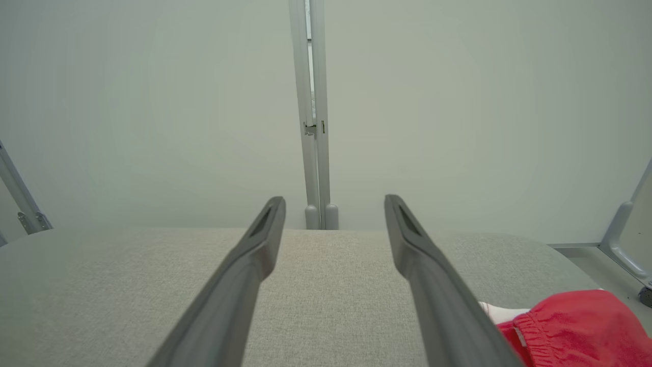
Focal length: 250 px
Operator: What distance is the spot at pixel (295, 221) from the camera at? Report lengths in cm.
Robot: I'd say 70.8 centimeters.
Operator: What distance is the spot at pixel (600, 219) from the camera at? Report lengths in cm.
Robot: I'd say 63.2 centimeters.
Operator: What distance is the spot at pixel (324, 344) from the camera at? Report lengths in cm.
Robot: I'd say 25.6 centimeters.
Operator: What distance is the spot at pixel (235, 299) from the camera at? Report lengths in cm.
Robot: I'd say 6.6 centimeters.
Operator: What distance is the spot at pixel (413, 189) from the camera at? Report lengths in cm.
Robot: I'd say 64.5 centimeters.
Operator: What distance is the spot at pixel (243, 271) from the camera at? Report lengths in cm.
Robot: I'd say 7.4 centimeters.
